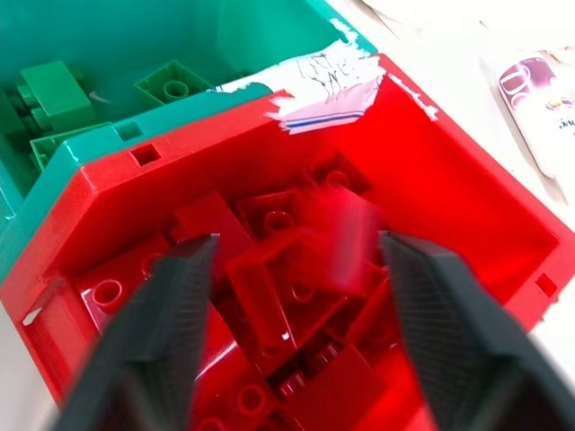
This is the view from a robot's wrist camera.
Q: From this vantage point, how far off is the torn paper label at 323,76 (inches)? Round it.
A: Its depth is about 5 in.
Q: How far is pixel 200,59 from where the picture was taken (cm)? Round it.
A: Close to 22 cm.
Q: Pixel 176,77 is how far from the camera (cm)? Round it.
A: Depth: 20 cm.
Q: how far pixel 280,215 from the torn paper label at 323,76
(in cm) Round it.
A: Estimated: 5 cm.
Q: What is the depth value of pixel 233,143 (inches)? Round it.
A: Roughly 4 in.
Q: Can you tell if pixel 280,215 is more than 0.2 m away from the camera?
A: No.
